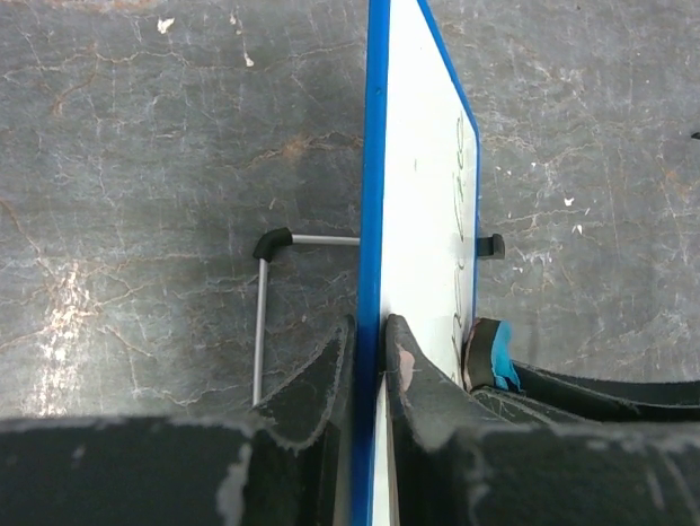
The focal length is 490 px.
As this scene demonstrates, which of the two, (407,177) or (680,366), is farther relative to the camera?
(680,366)

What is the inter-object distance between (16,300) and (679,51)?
1.859 feet

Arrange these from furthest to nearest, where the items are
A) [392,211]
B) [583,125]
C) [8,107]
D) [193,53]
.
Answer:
1. [583,125]
2. [193,53]
3. [8,107]
4. [392,211]

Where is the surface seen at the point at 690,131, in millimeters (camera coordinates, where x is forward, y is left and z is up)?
(453, -332, 128)

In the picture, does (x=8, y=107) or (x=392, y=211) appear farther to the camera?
(x=8, y=107)

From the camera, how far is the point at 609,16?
1.349ft

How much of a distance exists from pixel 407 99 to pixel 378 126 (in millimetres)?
30

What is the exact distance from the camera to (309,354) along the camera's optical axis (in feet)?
0.995

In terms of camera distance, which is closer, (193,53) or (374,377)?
(374,377)

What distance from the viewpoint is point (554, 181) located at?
1.259ft

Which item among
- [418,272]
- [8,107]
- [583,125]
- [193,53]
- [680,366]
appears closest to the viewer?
[418,272]

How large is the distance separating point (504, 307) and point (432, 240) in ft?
0.619

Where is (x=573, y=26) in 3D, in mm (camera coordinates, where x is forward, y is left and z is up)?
(394, -186, 197)

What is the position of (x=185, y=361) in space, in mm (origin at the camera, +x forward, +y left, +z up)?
(276, 91, -55)

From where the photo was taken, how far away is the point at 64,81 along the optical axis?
25.7 centimetres

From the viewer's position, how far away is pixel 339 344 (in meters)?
0.115

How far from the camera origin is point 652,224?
1.409ft

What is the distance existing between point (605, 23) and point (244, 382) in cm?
41.6

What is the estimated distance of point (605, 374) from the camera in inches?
15.89

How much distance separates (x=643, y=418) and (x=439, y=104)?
20.0cm

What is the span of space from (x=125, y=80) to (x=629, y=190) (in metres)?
0.400

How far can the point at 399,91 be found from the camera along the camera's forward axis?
0.496ft

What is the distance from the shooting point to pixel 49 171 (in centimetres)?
25.4
